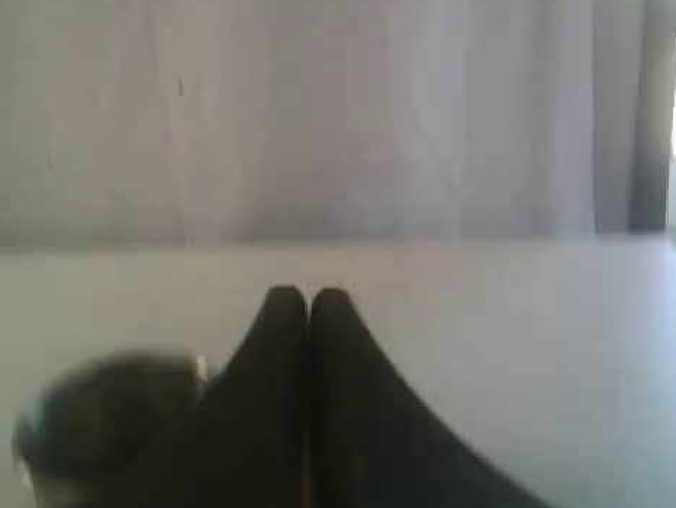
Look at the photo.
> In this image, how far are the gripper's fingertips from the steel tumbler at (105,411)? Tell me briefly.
That's about 29.3 centimeters.
